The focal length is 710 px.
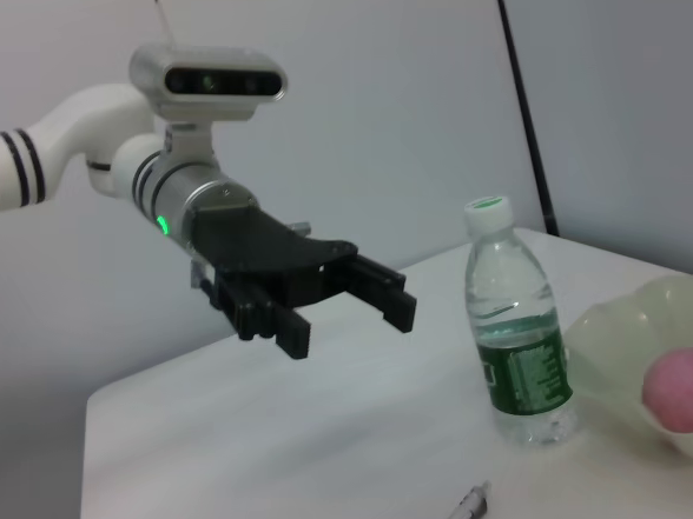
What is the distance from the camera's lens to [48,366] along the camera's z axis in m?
0.836

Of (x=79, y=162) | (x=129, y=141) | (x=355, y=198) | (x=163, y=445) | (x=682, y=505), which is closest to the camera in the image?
(x=682, y=505)

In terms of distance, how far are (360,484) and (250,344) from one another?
1.129 feet

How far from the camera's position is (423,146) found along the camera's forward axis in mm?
908

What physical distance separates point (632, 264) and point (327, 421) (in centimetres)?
36.9

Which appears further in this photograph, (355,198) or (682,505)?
(355,198)

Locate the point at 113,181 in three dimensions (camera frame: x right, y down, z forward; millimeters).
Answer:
(-166, -56, 512)

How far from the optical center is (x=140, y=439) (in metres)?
0.691

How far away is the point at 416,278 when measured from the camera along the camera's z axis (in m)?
0.890

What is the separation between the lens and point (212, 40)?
0.809 m

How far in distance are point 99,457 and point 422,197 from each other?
1.617ft

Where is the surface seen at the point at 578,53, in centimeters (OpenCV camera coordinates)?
(24.7, -22.1, 76.7)

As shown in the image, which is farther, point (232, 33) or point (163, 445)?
point (232, 33)

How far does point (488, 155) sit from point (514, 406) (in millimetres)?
505

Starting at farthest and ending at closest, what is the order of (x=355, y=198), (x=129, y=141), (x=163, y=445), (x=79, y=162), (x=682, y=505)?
(x=355, y=198)
(x=79, y=162)
(x=163, y=445)
(x=129, y=141)
(x=682, y=505)

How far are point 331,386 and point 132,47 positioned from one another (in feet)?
1.403

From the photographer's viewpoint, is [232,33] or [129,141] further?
[232,33]

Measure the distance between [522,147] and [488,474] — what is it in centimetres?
55.7

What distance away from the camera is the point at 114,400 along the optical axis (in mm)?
799

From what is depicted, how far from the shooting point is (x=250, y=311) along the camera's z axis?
36.9cm

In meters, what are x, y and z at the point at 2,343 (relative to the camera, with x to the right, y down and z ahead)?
(-0.386, 0.094, 0.812)

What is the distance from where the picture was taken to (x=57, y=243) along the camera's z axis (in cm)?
80.5

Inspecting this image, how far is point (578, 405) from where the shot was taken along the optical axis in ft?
1.771
